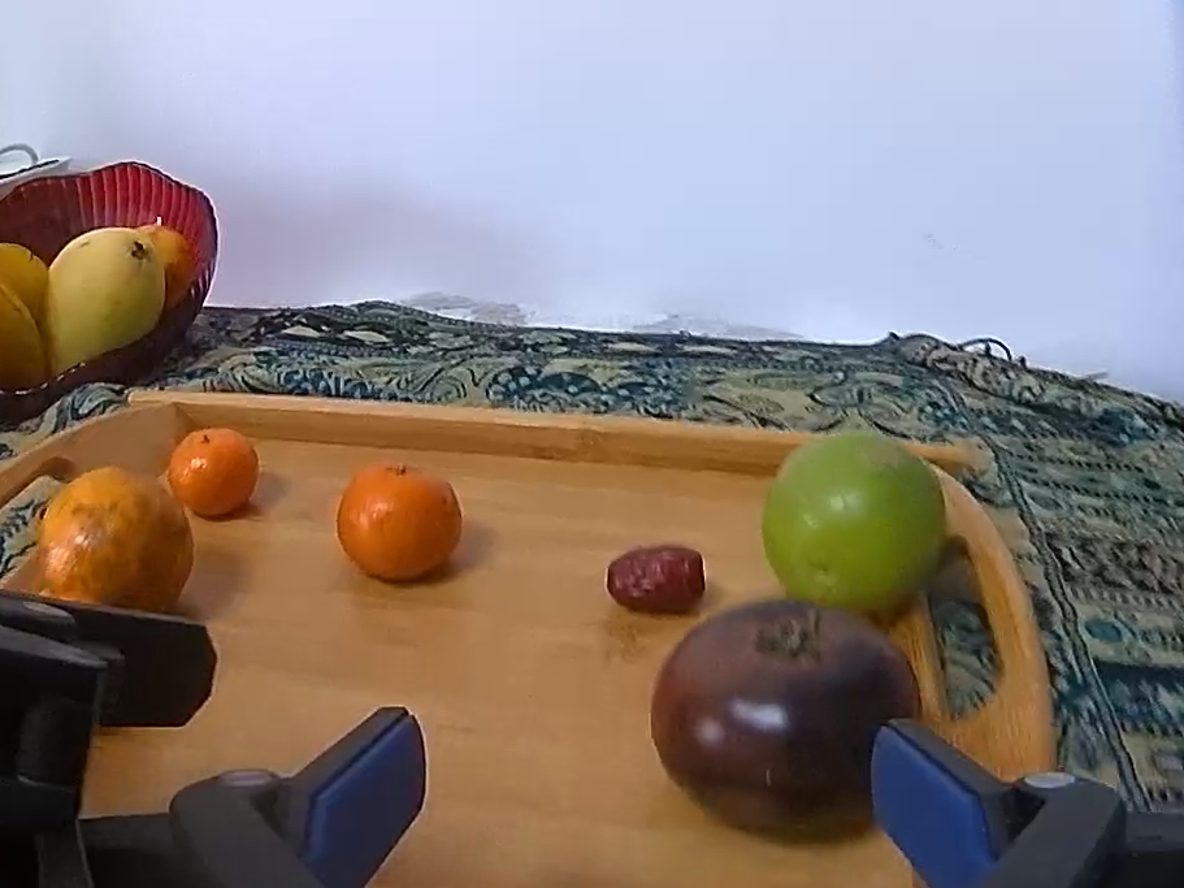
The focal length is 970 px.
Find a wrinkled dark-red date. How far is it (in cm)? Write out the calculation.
Location: (651, 576)
Endpoints: (606, 579), (703, 579)
Apparent size = 703 - 606 = 97 px
Real size ≈ 3.0 cm
Distance from the camera = focal length · real size / apparent size = 970 · 3.0 / 97 = 30.0 cm
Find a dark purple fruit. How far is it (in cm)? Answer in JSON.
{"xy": [775, 700], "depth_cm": 21.2}
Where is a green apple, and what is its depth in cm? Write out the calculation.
Location: (854, 512)
Endpoints: (765, 498), (942, 542)
Apparent size = √((942 - 765)² + (542 - 498)²) = 182 px
Real size ≈ 5.6 cm
Distance from the camera = focal length · real size / apparent size = 970 · 5.6 / 182 = 29.8 cm
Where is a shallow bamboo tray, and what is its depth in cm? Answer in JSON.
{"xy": [550, 853], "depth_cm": 22.2}
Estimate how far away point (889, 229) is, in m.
0.64
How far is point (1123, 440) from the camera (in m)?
0.48
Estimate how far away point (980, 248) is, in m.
0.64
